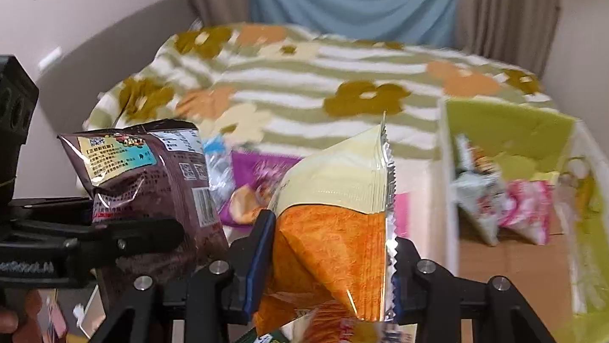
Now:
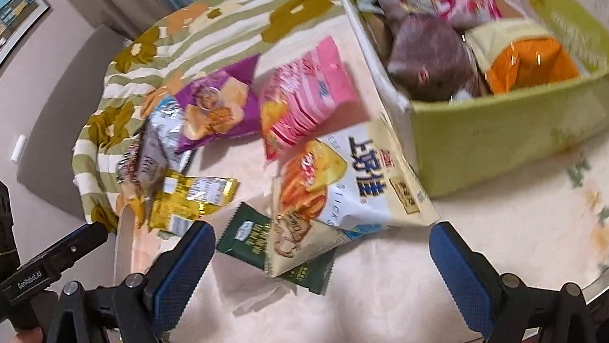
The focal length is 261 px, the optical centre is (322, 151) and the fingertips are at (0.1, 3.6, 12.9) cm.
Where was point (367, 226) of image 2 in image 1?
out of view
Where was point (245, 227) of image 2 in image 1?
[264, 338]
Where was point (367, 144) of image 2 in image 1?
[397, 327]
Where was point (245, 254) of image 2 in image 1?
out of view
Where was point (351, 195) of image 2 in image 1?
out of view
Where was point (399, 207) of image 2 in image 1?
out of view
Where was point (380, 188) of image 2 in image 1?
out of view
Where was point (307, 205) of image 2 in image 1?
out of view
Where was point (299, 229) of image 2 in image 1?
out of view
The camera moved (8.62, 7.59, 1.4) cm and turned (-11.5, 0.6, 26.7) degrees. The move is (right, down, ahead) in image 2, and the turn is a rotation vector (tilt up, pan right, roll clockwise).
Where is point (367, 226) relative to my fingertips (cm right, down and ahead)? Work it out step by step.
In image 1: out of view, so can't triangulate
Depth ~ 17.0 cm
Right of the camera ~ 3.1 cm
Down from the camera ~ 5.1 cm
From the fingertips = (right, down, depth) - fingertips = (3.1, 5.1, 17.0) - (0.1, 3.6, 12.9) = (3.0, 1.5, 4.1) cm
Between the fingers? no
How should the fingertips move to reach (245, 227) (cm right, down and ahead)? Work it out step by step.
In image 1: (264, 338)
Lens distortion: too large to triangulate
Depth ~ 21.4 cm
Right of the camera ~ -6.7 cm
Down from the camera ~ 6.6 cm
From the fingertips = (right, down, depth) - fingertips = (-6.7, 6.6, 21.4) - (0.1, 3.6, 12.9) = (-6.8, 3.0, 8.5) cm
Between the fingers? no
